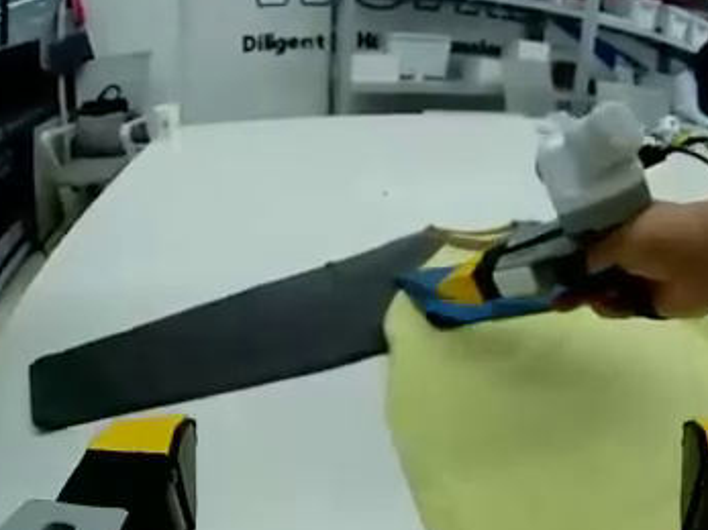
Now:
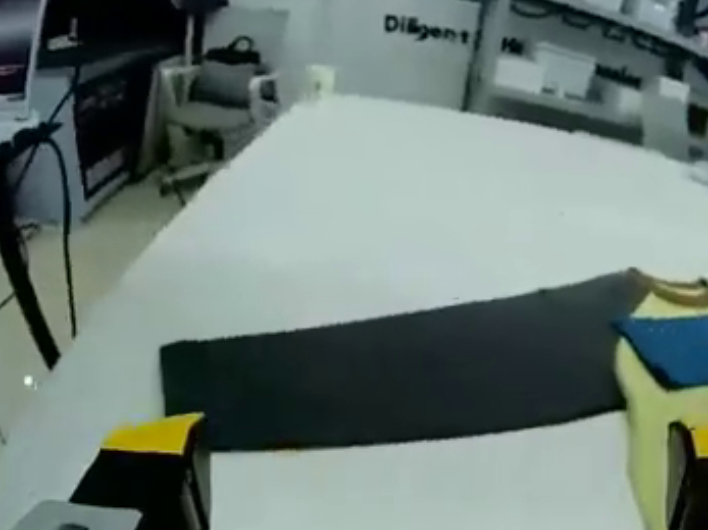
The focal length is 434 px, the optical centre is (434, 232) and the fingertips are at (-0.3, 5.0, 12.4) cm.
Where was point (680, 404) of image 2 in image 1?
[455, 342]
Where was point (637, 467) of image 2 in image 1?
[393, 401]
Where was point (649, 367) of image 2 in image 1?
[425, 313]
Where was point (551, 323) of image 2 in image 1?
[333, 289]
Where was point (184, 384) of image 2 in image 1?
[43, 390]
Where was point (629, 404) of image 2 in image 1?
[391, 347]
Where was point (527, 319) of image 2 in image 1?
[311, 289]
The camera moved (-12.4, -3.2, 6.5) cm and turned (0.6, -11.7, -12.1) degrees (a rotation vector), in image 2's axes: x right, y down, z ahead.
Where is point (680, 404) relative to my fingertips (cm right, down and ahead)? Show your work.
Match in image 1: (455, 342)
Lens distortion: too large to triangulate
Depth ≈ 28.1 cm
Right of the camera ≈ 19.3 cm
Down from the camera ≈ 13.6 cm
Offset = (right, down, depth) − fingertips = (19.3, 13.6, 28.1) − (-0.3, 5.0, 12.4) = (19.6, 8.6, 15.7) cm
Would the fingertips close on that exact spot? no
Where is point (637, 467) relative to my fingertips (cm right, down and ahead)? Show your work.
Match in image 1: (393, 401)
Lens distortion: too large to triangulate
Depth ≈ 22.7 cm
Right of the camera ≈ 13.1 cm
Down from the camera ≈ 15.2 cm
Offset = (right, down, depth) − fingertips = (13.1, 15.2, 22.7) − (-0.3, 5.0, 12.4) = (13.4, 10.2, 10.3) cm
Would the fingertips close on that exact spot? no
